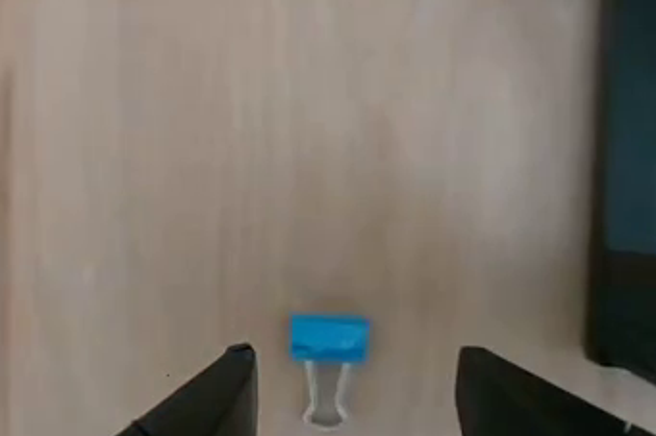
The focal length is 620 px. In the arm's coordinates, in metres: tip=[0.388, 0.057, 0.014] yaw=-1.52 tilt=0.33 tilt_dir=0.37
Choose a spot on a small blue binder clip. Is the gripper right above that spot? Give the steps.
Small blue binder clip: pixel (328, 342)
Going straight down, the gripper lands at: (356, 352)
Error right in the image ≈ -0.006 m
Error up in the image ≈ 0.001 m
Image right, in the arm's axes = (cos(yaw), sin(yaw)) = (cos(-1.52), sin(-1.52)) = (0.051, -0.999)
Image up, in the arm's axes = (-sin(yaw), cos(yaw)) = (0.999, 0.051)
Move = error right × image right + error up × image up = -0.006 × (0.051, -0.999) + 0.001 × (0.999, 0.051) = (0.001, 0.006) m
New position = tip + move = (0.388, 0.057) + (0.001, 0.006) = (0.389, 0.063) m
Length of the move = √(0.001² + 0.006²) = 0.006 m
Lined up (within 0.02 m)? 0.006 < 0.02, so yes
